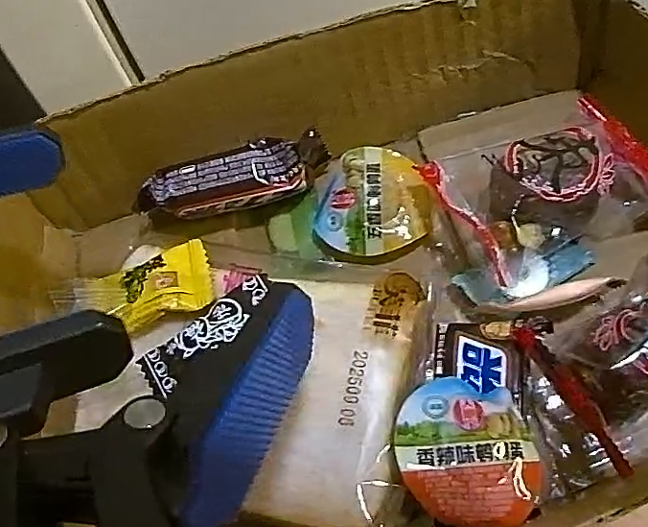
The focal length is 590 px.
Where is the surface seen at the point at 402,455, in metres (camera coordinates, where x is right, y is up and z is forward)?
(0.018, -0.051, 0.150)

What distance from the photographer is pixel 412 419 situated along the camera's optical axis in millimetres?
155

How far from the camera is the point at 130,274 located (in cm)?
19.2

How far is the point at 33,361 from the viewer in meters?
0.11

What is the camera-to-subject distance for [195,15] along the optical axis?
0.718ft

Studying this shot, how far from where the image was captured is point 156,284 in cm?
18.5

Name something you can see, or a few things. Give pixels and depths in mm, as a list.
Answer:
- round foil-lidded orange cup (466, 460): 148 mm

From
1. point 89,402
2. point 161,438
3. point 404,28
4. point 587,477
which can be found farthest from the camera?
point 404,28

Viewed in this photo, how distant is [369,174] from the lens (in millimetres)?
217

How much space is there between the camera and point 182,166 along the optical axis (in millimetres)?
217

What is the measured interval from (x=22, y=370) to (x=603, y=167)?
0.582 feet

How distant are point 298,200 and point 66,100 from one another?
104mm

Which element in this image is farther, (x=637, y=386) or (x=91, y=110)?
(x=91, y=110)

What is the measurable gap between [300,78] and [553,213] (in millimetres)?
104

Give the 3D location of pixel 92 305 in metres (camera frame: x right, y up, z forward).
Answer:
(-0.077, -0.016, 0.185)

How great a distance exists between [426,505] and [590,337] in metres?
0.07

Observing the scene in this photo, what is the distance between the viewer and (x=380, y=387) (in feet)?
0.56
